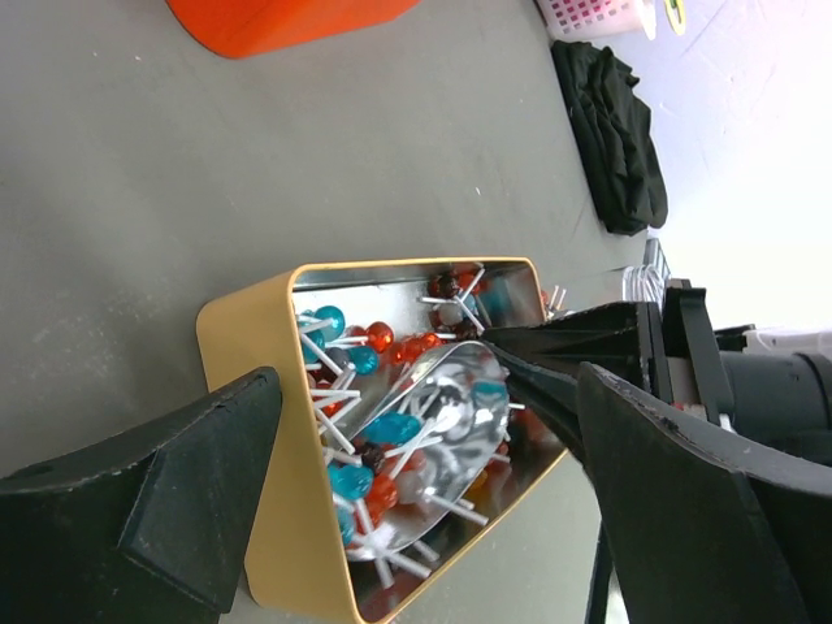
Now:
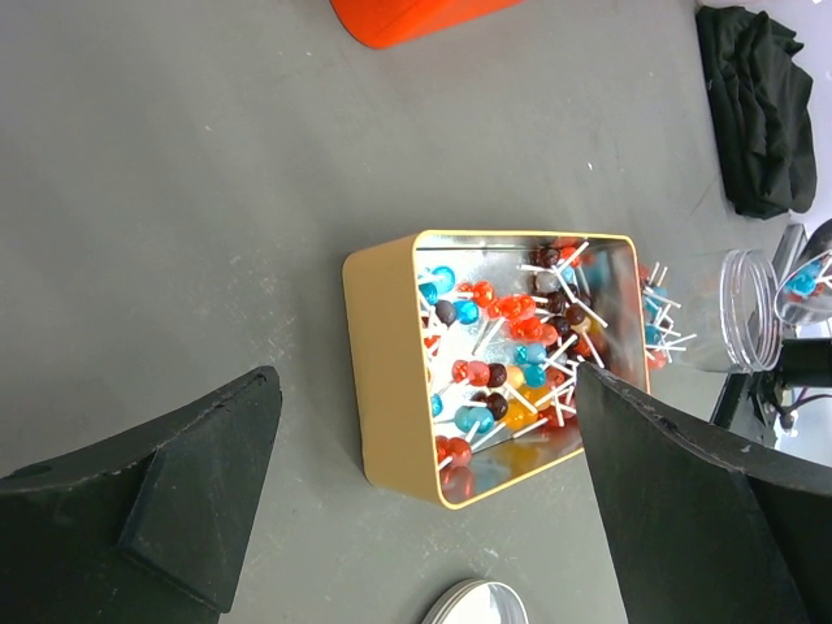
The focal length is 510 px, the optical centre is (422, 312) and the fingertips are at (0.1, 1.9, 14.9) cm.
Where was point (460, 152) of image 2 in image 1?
[340, 176]
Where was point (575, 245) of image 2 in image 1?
[472, 271]
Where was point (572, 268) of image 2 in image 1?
[473, 297]
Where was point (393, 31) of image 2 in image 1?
[248, 37]
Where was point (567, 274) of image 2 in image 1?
[469, 304]
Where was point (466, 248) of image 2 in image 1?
[353, 285]
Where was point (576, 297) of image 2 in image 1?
[483, 327]
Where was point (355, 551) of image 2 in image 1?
out of view
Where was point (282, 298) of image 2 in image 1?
[122, 379]
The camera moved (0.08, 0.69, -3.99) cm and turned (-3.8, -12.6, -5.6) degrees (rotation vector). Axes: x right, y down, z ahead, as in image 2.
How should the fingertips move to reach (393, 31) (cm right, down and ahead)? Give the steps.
In image 1: (248, 37)
Lens distortion: small
Without the rotation = (248, 37) rotated by (3.8, 12.6, 5.6) degrees = (390, -5)
Shift in y = -5 - 31 = -36 px
Pixels from centre = -5 - 312 = -317 px
Depth = (focal length * move down - pixels from centre * move ahead) / shift = (510 * 0.69 - (-317) * (-3.99)) / (-36) = (351.9 - 1264.83) / (-36) = -912.93 / (-36) = 25.4 cm
Right of the camera = (x - centre x) * depth / focal length = (393 - 422) * 25.4 / 510 = -1.4 cm
Down from the camera = (y - centre y) * depth / focal length = (31 - 312) * 25.4 / 510 = -14.0 cm
From the fingertips = (right, down, depth) - fingertips = (-1.4, -14.0, 25.4) - (0.1, 1.9, 14.9) = (-1.5, -15.9, 10.5) cm
Between the fingers? no
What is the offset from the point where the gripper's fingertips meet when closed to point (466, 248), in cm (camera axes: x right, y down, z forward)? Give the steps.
In image 1: (353, 285)
Lens distortion: small
Without the rotation = (353, 285) rotated by (3.8, 12.6, 5.6) degrees = (470, 250)
Shift in x = 470 - 466 = 4 px, too small to triangulate
Depth ≈ 28.9 cm
Right of the camera = (x - centre x) * depth / focal length = (466 - 422) * 28.9 / 510 = 2.5 cm
Down from the camera = (y - centre y) * depth / focal length = (248 - 312) * 28.9 / 510 = -3.6 cm
From the fingertips = (right, down, depth) - fingertips = (2.5, -3.6, 28.9) - (0.1, 1.9, 14.9) = (2.4, -5.5, 14.0) cm
Between the fingers? no
